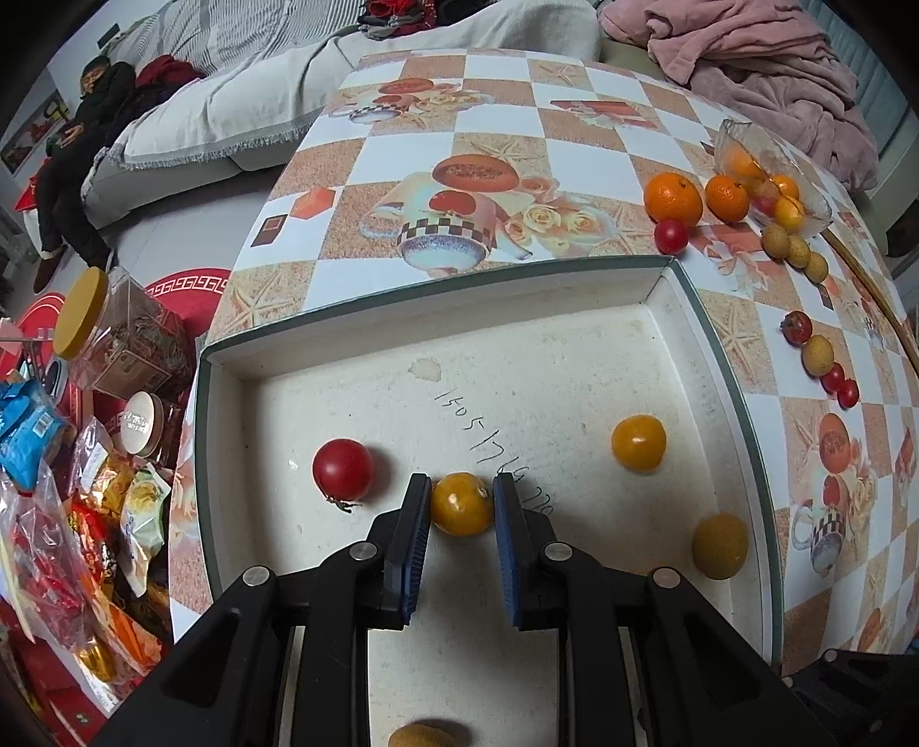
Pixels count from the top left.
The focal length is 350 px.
### Which has the larger depth value, the dull green-yellow fruit seen at <719, 546> or the white tray?
Options: the white tray | the dull green-yellow fruit
the white tray

### Tell me how wide the red cherry tomato is. In cm, please.
2.3 cm.

